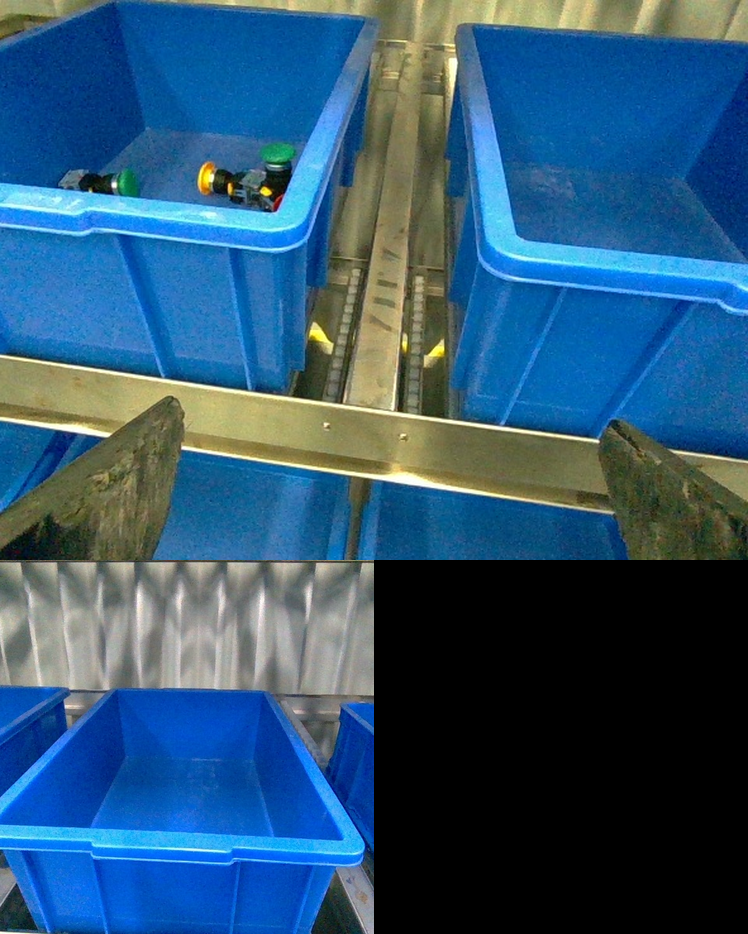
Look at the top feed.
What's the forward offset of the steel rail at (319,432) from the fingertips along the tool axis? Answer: 18.7 cm
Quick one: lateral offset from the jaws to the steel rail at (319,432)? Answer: 2.5 cm left
